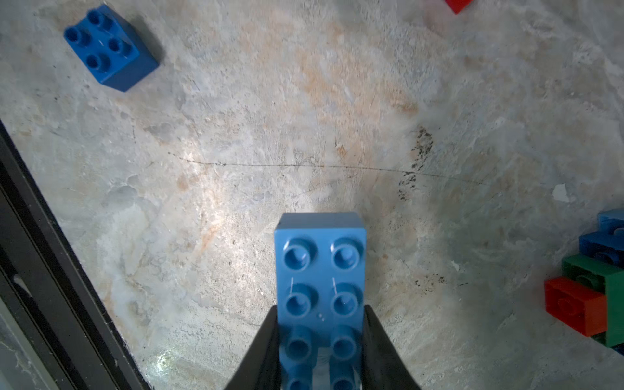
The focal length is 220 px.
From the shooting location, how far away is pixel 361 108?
171mm

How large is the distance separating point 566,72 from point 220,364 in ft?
1.224

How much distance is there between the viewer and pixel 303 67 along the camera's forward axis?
0.163 meters

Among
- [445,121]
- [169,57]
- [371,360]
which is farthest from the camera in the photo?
[445,121]

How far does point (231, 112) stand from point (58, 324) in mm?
206

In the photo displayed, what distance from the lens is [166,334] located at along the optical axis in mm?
182

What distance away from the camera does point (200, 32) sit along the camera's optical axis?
0.505 feet

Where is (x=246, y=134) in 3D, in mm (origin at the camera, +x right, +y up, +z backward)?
(-53, 42, -166)

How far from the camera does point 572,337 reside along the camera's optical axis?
0.220 meters

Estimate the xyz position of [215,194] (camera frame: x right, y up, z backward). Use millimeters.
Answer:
(-78, -1, -170)

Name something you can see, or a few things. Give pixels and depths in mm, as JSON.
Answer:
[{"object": "loose dark blue brick", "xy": [109, 46], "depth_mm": 130}, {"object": "light blue oblong brick", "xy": [320, 243], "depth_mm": 75}]

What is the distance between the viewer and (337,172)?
17.6cm

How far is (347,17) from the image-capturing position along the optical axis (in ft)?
0.529

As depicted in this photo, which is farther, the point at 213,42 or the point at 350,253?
the point at 213,42

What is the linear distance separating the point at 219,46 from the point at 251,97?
1.53 inches

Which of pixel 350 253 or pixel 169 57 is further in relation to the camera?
pixel 169 57

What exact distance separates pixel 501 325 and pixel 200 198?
29.4 cm

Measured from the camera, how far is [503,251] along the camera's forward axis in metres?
0.200
